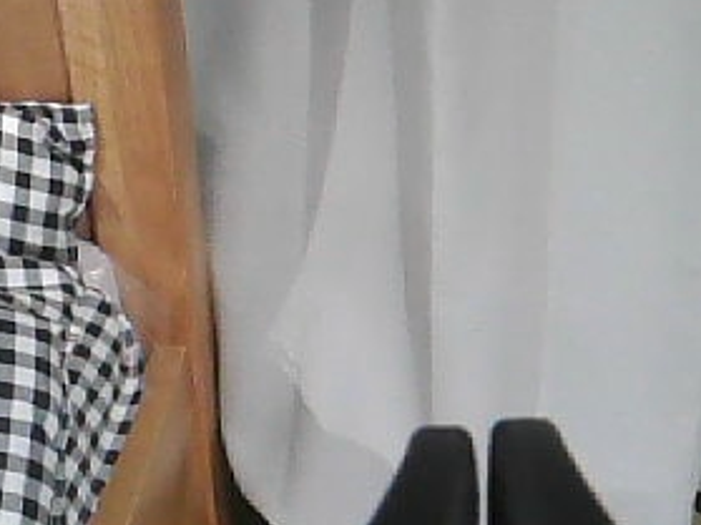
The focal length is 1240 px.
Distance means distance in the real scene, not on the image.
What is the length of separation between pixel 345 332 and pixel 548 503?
2.926 ft

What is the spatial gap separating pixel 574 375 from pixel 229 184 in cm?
31.7

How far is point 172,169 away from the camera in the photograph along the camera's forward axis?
856 mm

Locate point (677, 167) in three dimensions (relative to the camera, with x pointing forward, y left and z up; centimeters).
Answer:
(91.0, -24.4, 7.1)

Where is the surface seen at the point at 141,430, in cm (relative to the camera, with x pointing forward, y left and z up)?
(85.8, 13.7, -11.2)

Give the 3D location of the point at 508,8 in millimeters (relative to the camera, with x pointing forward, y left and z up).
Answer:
(849, -109, 176)

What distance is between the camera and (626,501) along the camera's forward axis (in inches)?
41.61

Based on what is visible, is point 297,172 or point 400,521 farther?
point 297,172

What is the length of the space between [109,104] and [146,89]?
2.8 cm

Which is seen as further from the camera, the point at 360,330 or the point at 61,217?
the point at 360,330

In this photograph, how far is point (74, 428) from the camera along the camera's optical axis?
761 mm

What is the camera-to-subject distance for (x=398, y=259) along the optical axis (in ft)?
3.136

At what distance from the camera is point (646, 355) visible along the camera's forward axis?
99.0 cm

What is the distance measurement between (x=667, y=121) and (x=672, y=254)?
112mm

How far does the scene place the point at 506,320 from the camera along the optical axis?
3.172 ft

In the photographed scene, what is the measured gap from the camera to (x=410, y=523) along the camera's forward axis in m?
0.097

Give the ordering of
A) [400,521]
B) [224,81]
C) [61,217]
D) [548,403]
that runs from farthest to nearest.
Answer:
[548,403]
[224,81]
[61,217]
[400,521]

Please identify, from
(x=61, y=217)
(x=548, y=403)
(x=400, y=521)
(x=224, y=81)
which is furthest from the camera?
(x=548, y=403)

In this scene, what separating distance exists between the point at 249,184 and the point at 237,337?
5.01 inches

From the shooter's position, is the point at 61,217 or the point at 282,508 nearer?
the point at 61,217

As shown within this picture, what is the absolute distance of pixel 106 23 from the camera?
795 millimetres

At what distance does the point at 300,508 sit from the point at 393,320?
0.174 m

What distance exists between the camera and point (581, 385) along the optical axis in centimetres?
101.0
